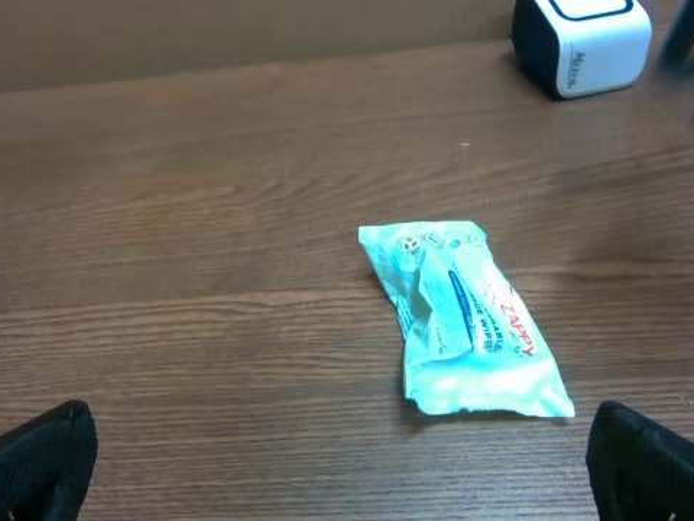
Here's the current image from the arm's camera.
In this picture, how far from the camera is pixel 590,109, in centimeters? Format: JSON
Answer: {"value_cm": 43.8}
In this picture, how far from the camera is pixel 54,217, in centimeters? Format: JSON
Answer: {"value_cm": 38.3}
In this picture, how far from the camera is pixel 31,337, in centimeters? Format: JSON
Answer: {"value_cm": 29.4}
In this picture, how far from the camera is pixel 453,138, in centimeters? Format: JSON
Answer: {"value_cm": 42.1}
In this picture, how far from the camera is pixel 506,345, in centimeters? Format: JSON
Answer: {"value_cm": 23.6}
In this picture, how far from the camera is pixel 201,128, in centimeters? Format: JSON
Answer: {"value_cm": 47.1}
